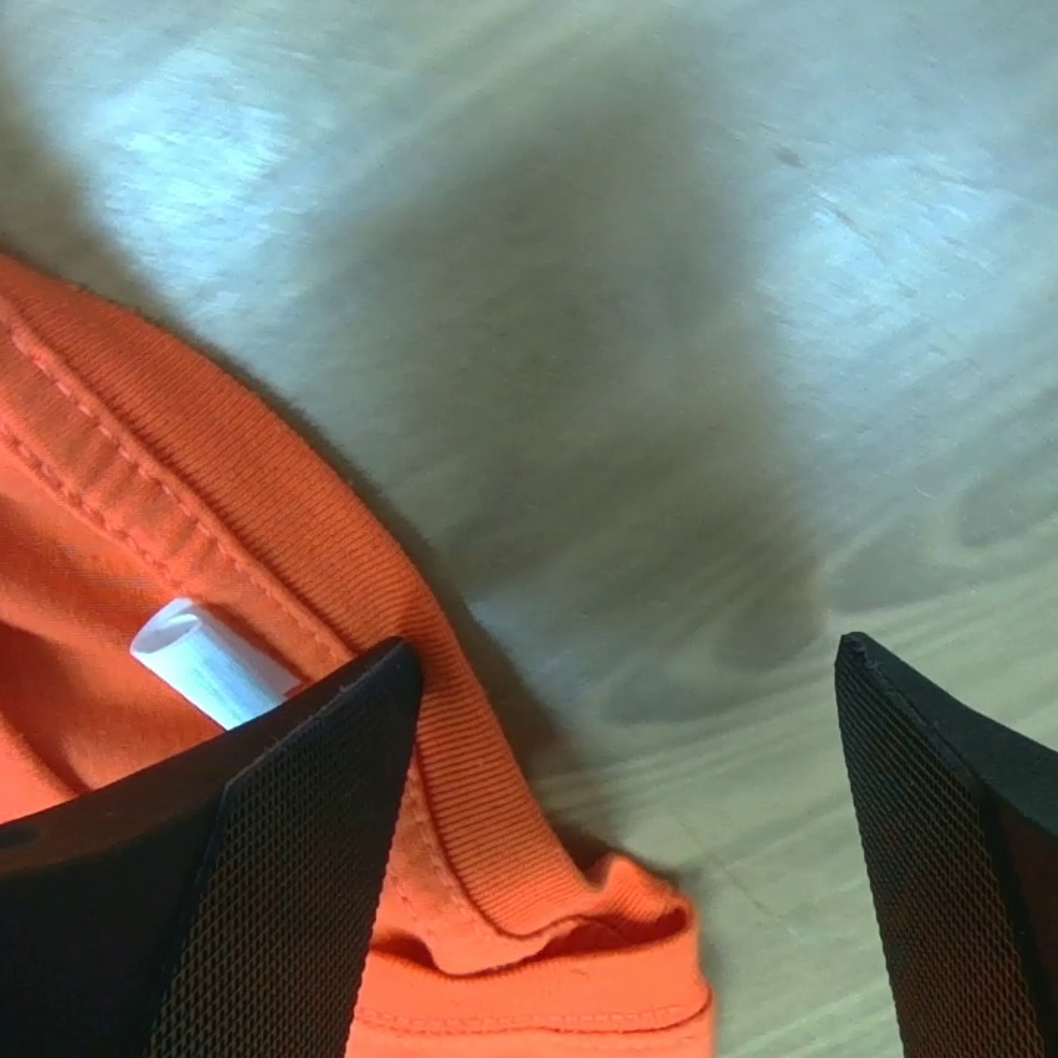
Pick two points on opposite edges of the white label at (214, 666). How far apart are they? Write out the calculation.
True span ~ 1.2 cm
Opposite edges: (189, 702), (238, 635)
Span in pixels = sqrt((238 - 189)**2 + (702 - 635)**2) = 83 px
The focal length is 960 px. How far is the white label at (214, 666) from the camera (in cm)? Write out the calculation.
Distance from the camera = focal length * true span / span in pixels = 960 * 1.2 / 83 = 13.9 cm
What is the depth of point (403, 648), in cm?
14.1
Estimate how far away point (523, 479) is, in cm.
14.3
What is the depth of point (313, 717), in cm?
10.8
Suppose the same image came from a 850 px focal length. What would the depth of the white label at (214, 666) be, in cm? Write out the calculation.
Distance from the camera = focal length * true span / span in pixels = 850 * 1.2 / 83 = 12.3 cm
